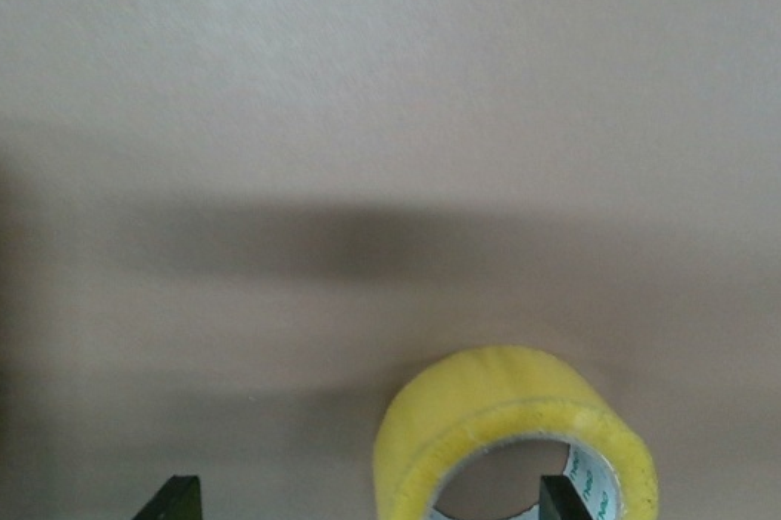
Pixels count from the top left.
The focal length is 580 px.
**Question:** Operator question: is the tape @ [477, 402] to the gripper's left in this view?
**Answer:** no

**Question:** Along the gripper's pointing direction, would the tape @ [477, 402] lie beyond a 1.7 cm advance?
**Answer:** yes

